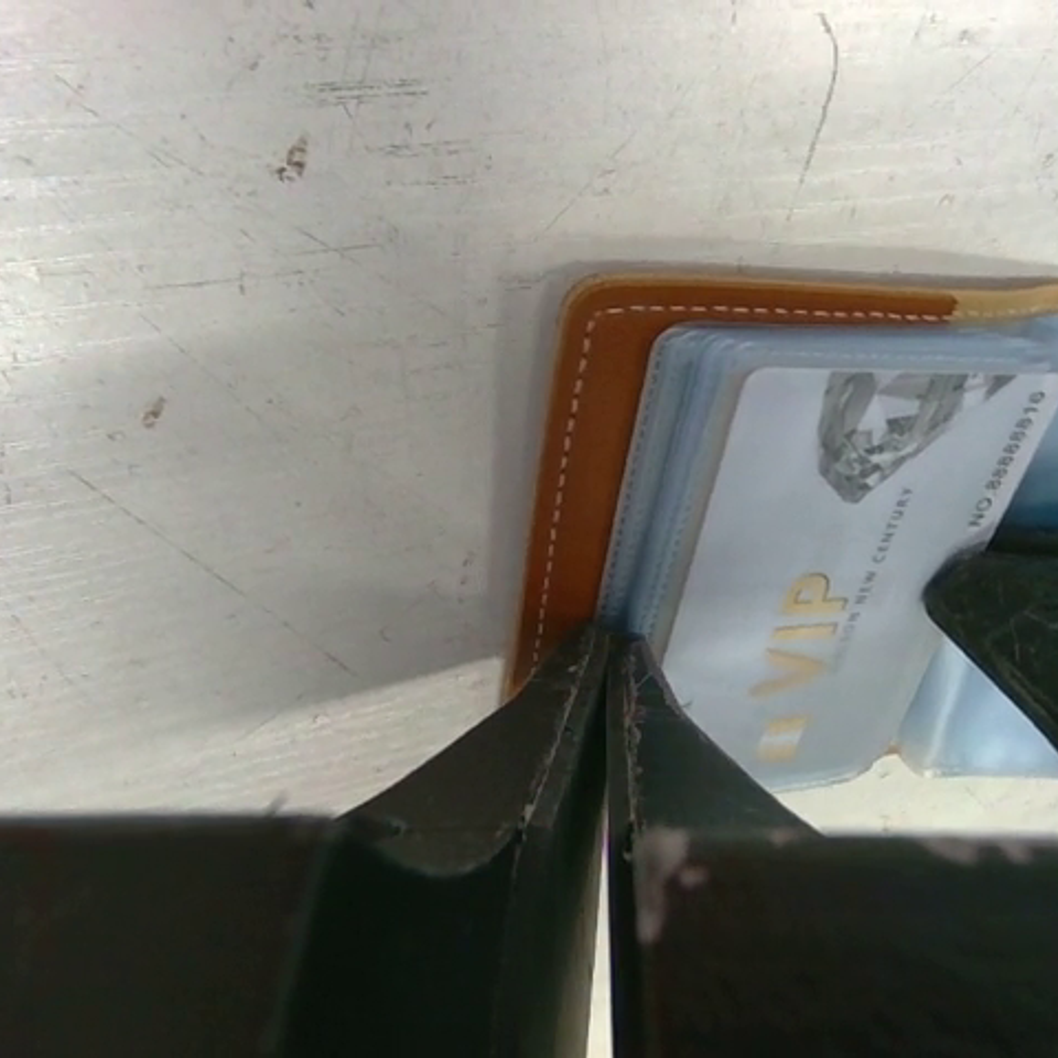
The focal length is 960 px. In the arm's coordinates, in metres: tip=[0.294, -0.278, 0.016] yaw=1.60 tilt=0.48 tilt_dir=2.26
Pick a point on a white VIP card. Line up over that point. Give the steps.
White VIP card: pixel (876, 457)
Going straight down, the gripper lands at: (590, 619)
Gap right in the picture ≈ 0.039 m
Gap up in the picture ≈ 0.030 m
Picture right, in the arm's axes = (cos(yaw), sin(yaw)) = (cos(1.60), sin(1.60)) = (-0.029, 1.000)
Picture up, in the arm's axes = (-sin(yaw), cos(yaw)) = (-1.000, -0.029)
Move = gap right × picture right + gap up × picture up = 0.039 × (-0.029, 1.000) + 0.030 × (-1.000, -0.029) = (-0.031, 0.038) m
Goal = tip + move = (0.294, -0.278) + (-0.031, 0.038) = (0.263, -0.240) m
Length of the move = √((-0.031)² + 0.038²) = 0.049 m
Lined up before the move (within 0.02 m)? 0.049 ≥ 0.02, so no
